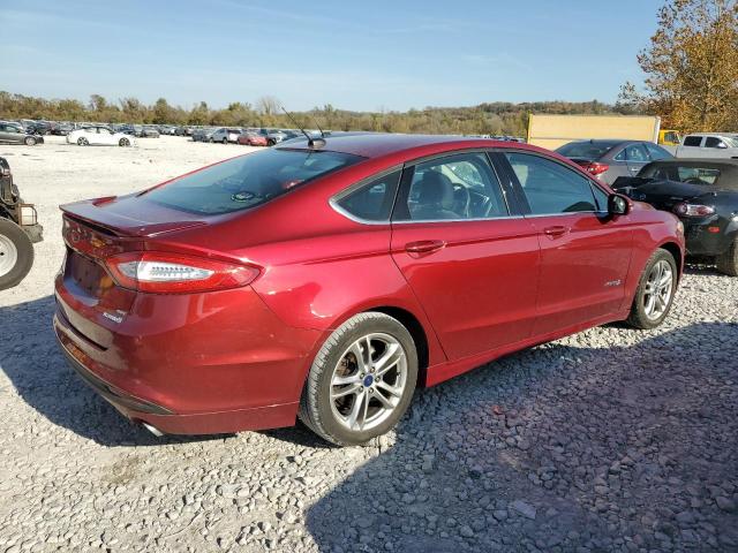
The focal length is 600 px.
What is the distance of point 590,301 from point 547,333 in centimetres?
51

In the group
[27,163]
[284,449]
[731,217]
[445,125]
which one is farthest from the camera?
[445,125]

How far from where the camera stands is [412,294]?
10.4ft

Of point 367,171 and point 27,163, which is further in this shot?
point 27,163

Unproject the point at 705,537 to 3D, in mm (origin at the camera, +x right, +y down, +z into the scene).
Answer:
(1432, 1113, 2555)

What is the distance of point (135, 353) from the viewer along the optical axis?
2637mm

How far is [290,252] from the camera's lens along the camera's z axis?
278cm

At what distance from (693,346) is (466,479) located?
9.41 feet

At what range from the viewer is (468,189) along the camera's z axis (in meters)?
3.68

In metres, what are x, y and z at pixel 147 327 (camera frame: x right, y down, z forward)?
(-0.96, 0.22, 2.60)

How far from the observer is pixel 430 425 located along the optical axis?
349cm

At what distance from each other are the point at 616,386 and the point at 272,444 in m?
2.33

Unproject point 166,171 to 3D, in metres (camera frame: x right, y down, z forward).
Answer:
(-7.40, -3.86, 21.91)

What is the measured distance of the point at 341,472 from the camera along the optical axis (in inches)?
118

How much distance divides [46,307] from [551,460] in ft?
14.9

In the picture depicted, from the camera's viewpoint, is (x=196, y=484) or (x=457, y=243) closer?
(x=196, y=484)

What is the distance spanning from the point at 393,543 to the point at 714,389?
268 cm

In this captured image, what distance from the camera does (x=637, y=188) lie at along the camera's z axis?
768 cm

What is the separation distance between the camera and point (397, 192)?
3303 millimetres

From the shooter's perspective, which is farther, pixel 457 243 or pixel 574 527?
pixel 457 243

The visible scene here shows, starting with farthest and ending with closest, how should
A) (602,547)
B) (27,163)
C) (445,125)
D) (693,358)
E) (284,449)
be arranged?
(445,125) > (27,163) > (693,358) > (284,449) > (602,547)

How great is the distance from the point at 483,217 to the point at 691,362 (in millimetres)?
2154

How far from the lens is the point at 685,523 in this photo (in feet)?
8.66
